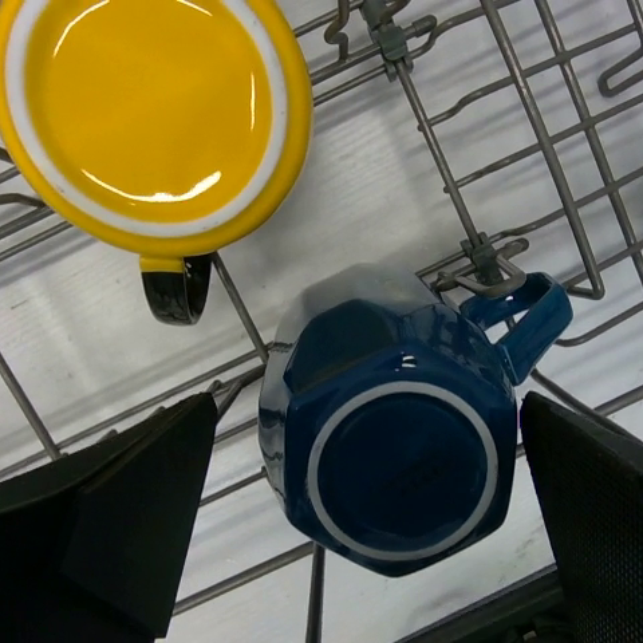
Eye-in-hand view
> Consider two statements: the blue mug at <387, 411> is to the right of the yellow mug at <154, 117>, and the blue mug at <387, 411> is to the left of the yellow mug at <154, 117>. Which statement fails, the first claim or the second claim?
the second claim
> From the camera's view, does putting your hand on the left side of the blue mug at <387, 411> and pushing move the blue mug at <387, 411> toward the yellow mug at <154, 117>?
no
